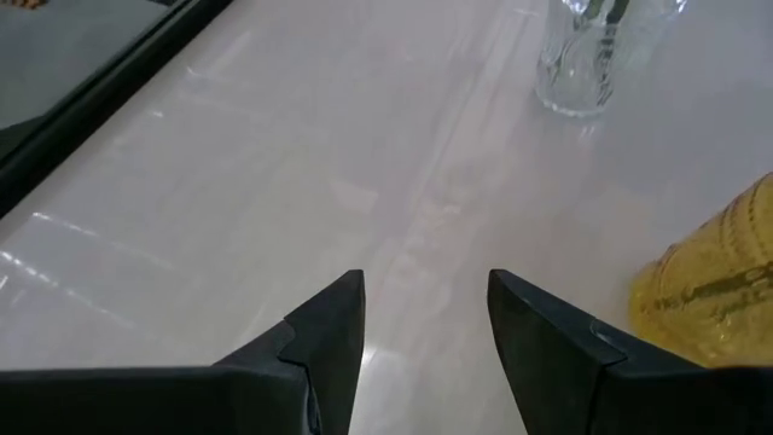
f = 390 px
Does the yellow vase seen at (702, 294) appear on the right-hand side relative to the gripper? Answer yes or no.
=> yes
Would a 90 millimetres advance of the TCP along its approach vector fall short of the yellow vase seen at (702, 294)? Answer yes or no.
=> no
